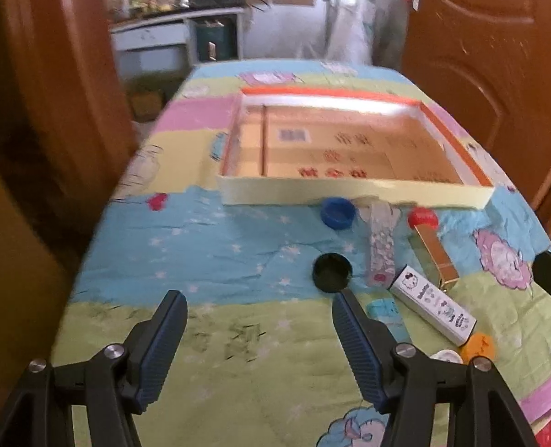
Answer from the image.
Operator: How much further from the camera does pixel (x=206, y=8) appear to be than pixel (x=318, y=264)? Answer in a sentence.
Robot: The gap is 1038 mm.
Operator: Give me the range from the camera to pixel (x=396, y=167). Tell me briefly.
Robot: 305 mm from the camera.
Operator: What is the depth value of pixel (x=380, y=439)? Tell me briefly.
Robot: Close to 126 mm.
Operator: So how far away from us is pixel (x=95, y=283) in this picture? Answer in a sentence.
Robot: It's 192 mm away.
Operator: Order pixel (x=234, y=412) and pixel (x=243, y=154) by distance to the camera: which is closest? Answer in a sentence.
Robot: I'd say pixel (x=234, y=412).
